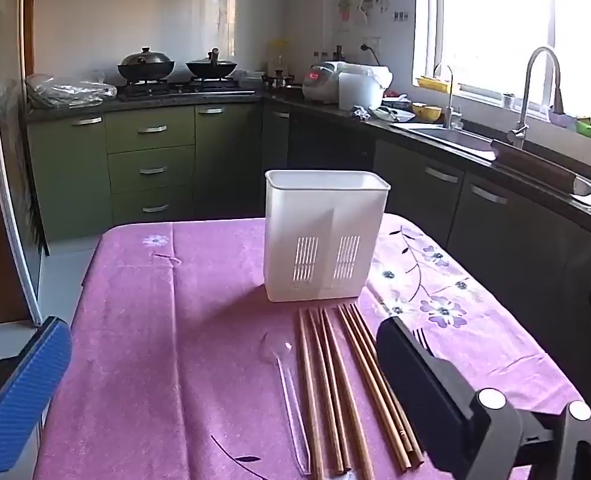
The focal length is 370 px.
Query: Is the separation between the counter near x=318, y=111 and the camera under 74 cm? Write 1 for yes and 0 for no.
Result: 0
Query: farther from camera: point x=28, y=358 than the wooden chopsticks near x=337, y=401? Write 1 for yes and 0 for no.
Result: 0
Query: Give the 3D distance separating the counter near x=318, y=111 and the wooden chopsticks near x=337, y=401. In centimetres, please.
Result: 142.8 cm
